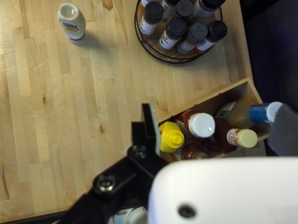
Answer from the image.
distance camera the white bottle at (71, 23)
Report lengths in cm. Roughly 46.4 cm from the viewpoint.
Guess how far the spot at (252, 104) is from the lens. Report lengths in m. Roughly 0.504 m from the viewpoint.
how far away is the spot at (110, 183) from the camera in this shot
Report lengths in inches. It's 4.0 in away.
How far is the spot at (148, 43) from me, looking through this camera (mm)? Roughly 598 mm.
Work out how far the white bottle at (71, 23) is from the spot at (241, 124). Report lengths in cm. Best guess: 43.5 cm.
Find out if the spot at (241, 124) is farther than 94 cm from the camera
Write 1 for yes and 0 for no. 0
